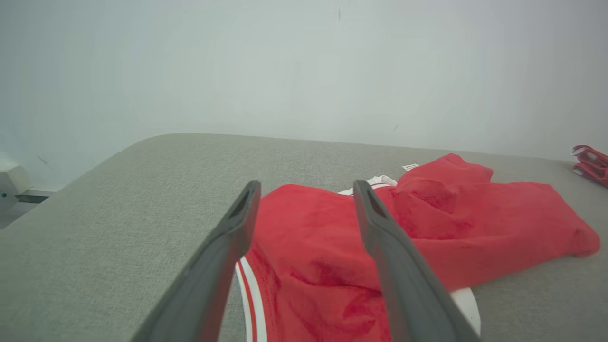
The camera is separated from the spot at pixel (x=100, y=52) by 525 mm.
Looking through the camera, the spot at pixel (x=181, y=123) is about 614 mm away.
The direct distance between the spot at pixel (x=93, y=146) and the spot at pixel (x=60, y=194) works out to 449 mm.
Seen from the camera, of the spot at pixel (x=71, y=163) and the spot at pixel (x=60, y=194) the further one is the spot at pixel (x=71, y=163).
In camera coordinates, the spot at pixel (x=458, y=175) has a depth of 293 mm.
The estimated depth of the spot at pixel (x=93, y=146) from the camera is 638 mm.
The spot at pixel (x=62, y=283) sits 190 mm from the camera.
